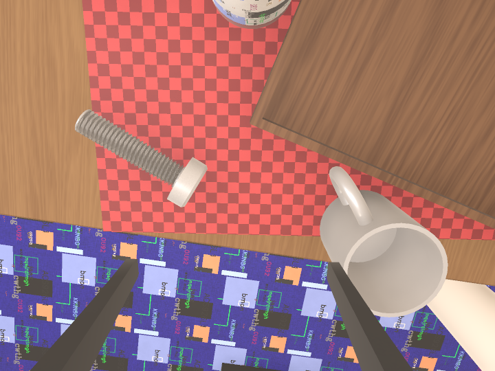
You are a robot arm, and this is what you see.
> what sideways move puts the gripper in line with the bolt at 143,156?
7.1 cm to the left.
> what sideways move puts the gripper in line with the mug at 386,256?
12.4 cm to the right.
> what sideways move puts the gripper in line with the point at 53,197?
15.8 cm to the left.
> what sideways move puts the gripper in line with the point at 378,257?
12.0 cm to the right.
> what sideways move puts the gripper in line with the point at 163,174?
5.6 cm to the left.
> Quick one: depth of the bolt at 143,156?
About 25.8 cm.
